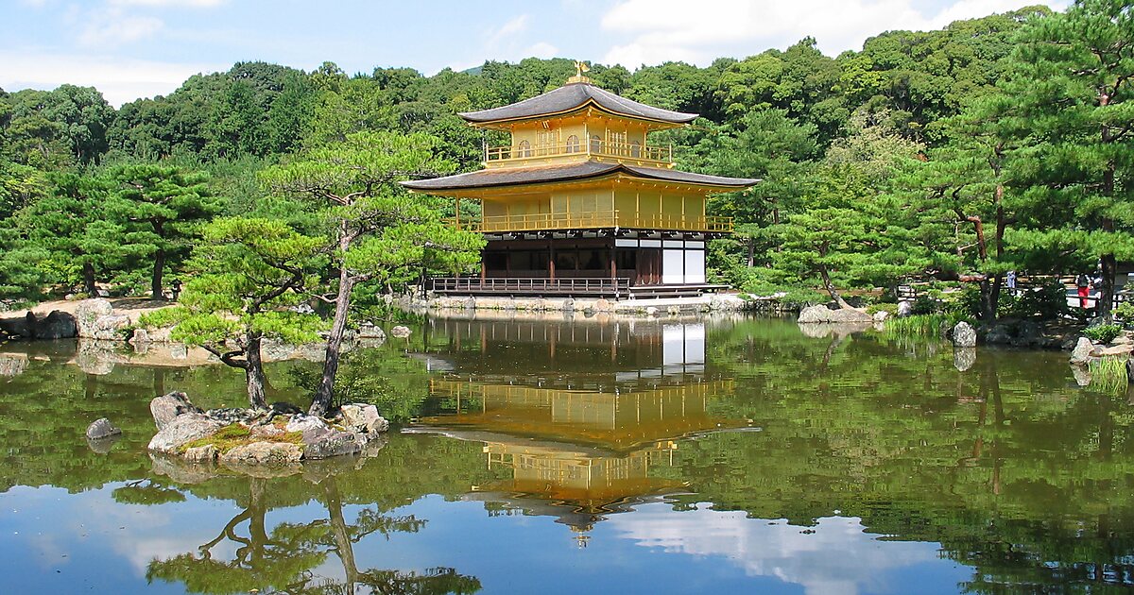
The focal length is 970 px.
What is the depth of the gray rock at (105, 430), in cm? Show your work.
Edges: (85, 436), (120, 428)
Physical size ≈ 37.9 cm
Apparent size = √((120 − 85)² + (436 − 428)²) = 36 px
Depth = focal length × physical size ÷ apparent size = 970 × 37.9 ÷ 36 = 1021.2 cm
